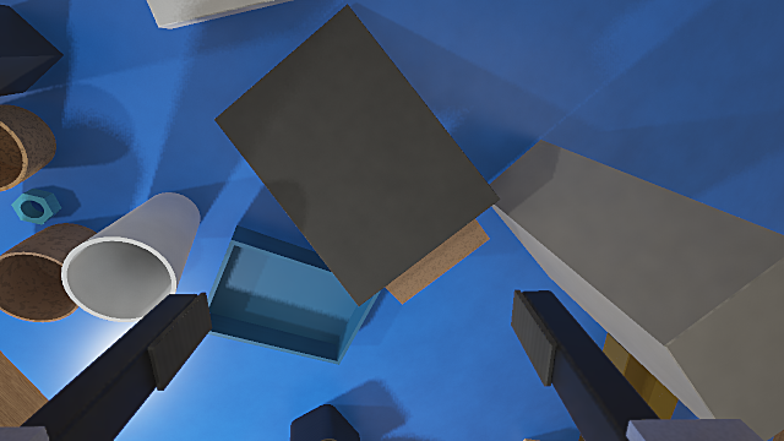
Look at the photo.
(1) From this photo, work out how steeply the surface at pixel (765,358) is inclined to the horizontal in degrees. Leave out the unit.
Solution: 0
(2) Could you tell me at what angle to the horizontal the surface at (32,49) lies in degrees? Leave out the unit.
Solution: 90
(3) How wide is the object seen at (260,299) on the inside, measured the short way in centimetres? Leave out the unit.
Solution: 10.2
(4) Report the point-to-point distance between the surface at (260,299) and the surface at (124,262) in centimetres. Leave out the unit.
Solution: 13.8
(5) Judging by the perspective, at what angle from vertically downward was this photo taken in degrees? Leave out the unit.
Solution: 27
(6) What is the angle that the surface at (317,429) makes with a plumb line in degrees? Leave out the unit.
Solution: 0
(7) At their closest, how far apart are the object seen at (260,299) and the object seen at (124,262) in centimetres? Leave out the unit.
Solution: 2.9
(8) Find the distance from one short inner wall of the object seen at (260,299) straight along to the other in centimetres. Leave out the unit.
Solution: 15.0
